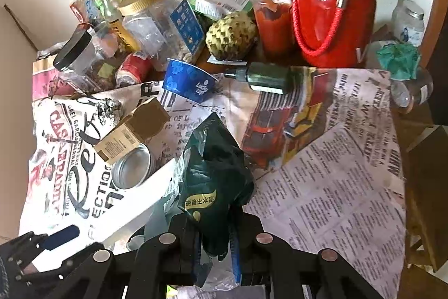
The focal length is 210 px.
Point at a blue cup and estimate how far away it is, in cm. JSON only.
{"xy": [186, 80], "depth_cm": 25.5}
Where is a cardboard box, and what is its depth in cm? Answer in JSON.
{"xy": [148, 119], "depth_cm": 27.8}
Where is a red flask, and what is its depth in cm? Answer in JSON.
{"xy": [357, 20], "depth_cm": 14.7}
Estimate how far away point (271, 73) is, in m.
0.241
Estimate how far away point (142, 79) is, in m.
0.358
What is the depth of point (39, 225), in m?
0.334
